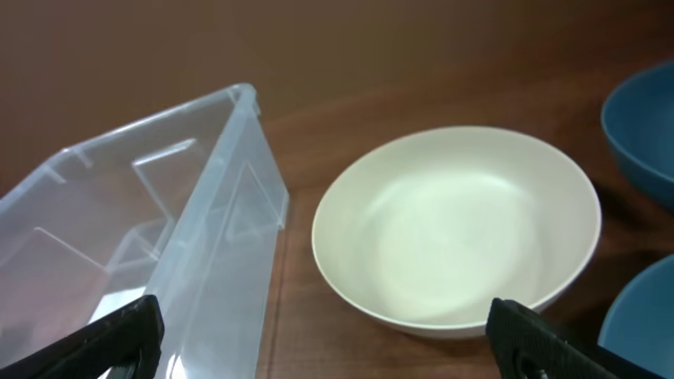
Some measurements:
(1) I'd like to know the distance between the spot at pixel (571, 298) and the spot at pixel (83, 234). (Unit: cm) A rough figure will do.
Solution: ~47 centimetres
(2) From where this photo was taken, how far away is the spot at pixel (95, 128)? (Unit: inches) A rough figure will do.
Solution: ~25 inches
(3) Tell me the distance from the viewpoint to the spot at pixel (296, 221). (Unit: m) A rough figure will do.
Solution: ~0.37 metres
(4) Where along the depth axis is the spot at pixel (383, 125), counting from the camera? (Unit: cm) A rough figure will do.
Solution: ~47 centimetres
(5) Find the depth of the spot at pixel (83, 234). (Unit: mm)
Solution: ~384 millimetres
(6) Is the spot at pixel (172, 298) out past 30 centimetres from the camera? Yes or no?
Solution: No
